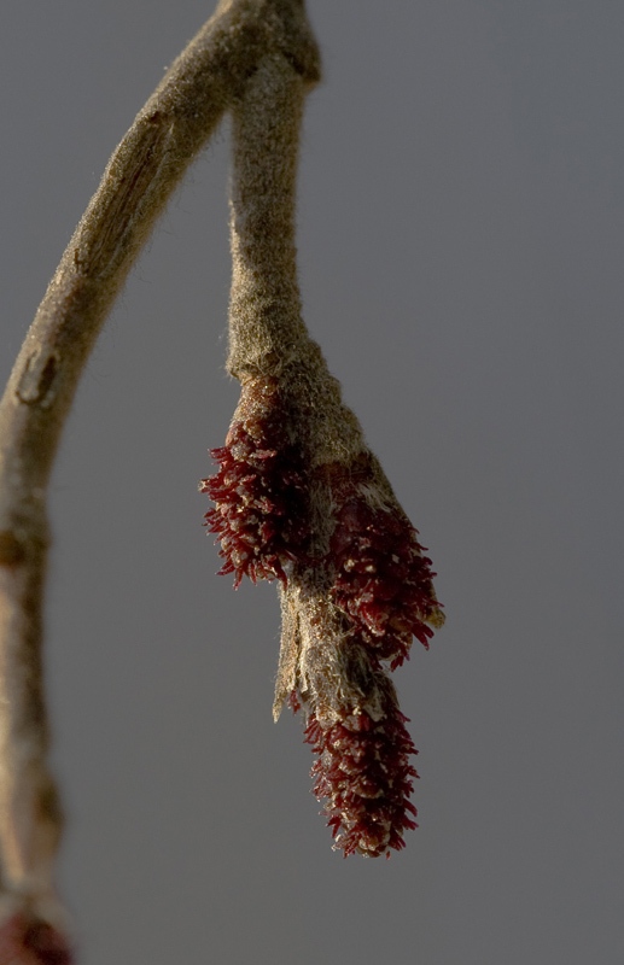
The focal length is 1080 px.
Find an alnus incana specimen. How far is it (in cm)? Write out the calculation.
Position in the image: (316, 499)
Edge pixels: (256, 71), (371, 855)
Size in the image = √((371 − 256)² + (855 − 71)²) = 792 px
Actual size ≈ 2.1 cm
Distance = focal length × actual size / size in the image = 1080 × 2.1 / 792 = 2.9 cm
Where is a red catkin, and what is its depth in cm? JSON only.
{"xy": [258, 491], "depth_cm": 2.8}
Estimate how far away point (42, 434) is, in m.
0.024
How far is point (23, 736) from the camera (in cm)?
2.2
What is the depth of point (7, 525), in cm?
2.3
